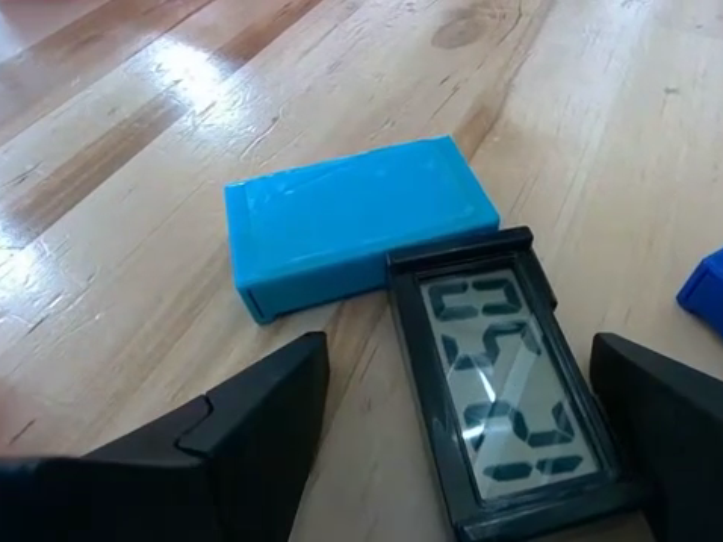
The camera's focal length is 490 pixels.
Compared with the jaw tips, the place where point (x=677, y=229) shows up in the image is higher.
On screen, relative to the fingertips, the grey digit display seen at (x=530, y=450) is lower.
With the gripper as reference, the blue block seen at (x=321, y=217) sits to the left.
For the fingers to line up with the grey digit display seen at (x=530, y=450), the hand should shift 12 mm right.
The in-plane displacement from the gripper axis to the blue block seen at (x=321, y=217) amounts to 31 mm left and 29 mm up.
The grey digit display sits 88 mm from the camera.
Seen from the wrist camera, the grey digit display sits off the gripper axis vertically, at 5 mm down.
